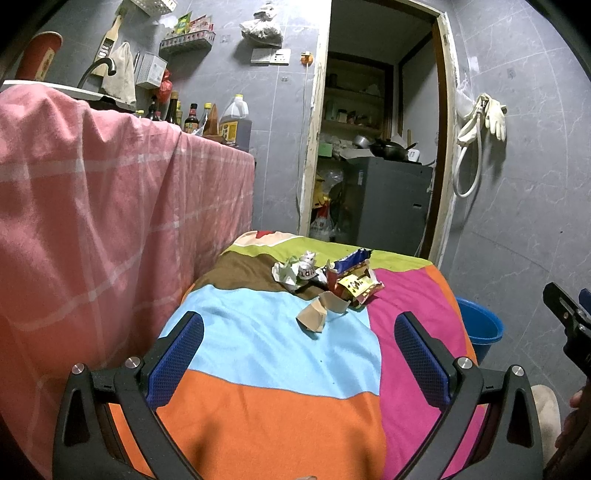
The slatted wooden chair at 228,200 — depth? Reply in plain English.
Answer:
There isn't a slatted wooden chair in this view.
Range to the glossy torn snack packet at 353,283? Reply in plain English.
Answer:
The distance from the camera to the glossy torn snack packet at 353,283 is 31.4 cm.
